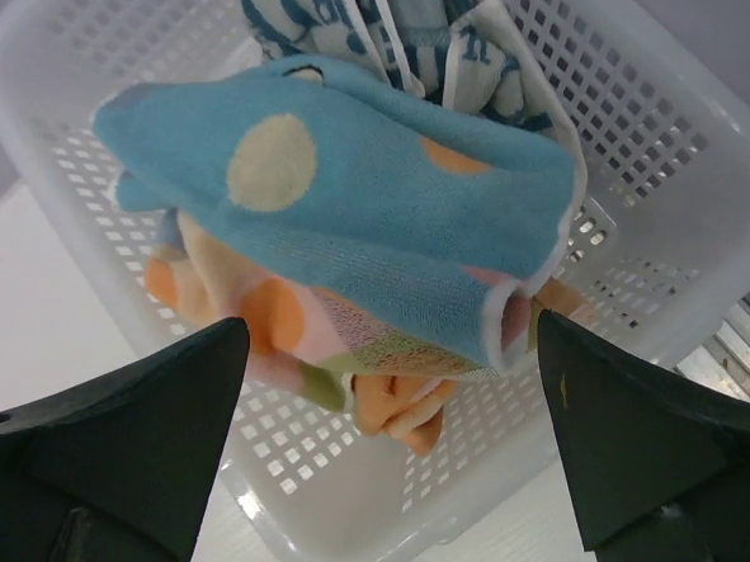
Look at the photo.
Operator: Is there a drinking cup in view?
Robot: No, there is no drinking cup in view.
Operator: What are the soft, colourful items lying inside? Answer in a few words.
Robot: A white plastic basket with holes
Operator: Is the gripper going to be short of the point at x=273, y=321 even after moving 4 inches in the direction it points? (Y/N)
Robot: N
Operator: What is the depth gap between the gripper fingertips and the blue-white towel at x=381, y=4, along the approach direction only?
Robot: Approximately 7.2 inches.
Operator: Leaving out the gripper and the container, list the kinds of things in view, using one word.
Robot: Towels
